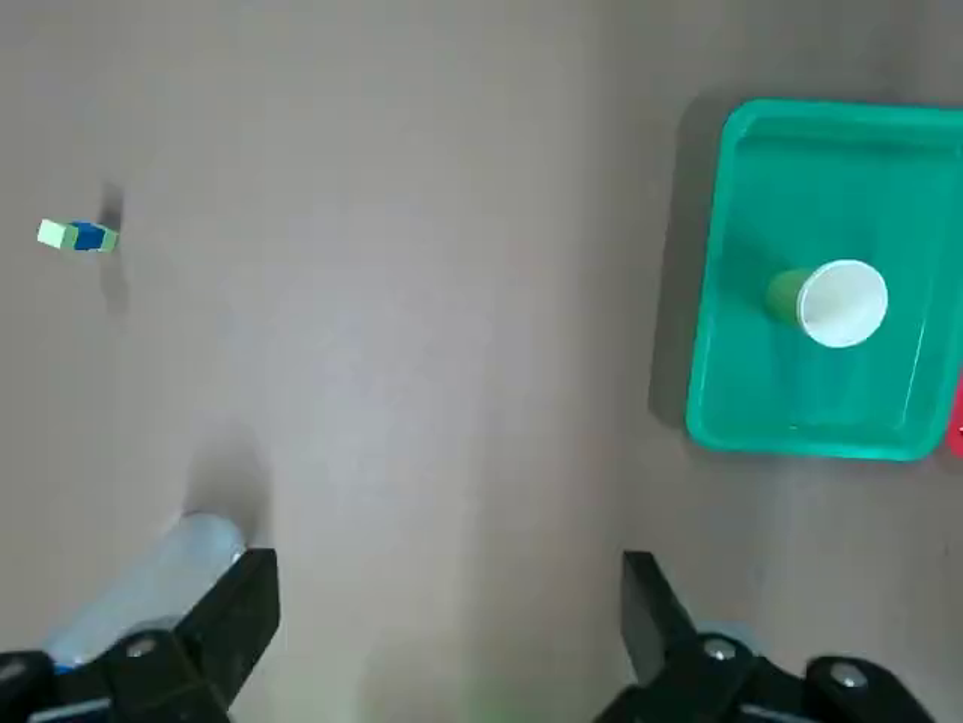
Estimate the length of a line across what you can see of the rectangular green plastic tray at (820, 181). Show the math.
True span ≈ 33.6 cm
Opposite edges: (819, 454), (840, 102)
Span in pixels = √((840 - 819)² + (454 - 102)²) = 353 px
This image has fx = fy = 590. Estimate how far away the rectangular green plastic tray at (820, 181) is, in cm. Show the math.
Depth = focal length · true span / span in pixels = 590 · 33.6 / 353 = 56.2 cm
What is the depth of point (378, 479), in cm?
63.1
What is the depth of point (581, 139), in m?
0.56
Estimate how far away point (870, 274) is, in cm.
48.3
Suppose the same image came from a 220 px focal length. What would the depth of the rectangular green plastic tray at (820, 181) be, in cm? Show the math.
Depth = focal length · true span / span in pixels = 220 · 33.6 / 353 = 20.9 cm
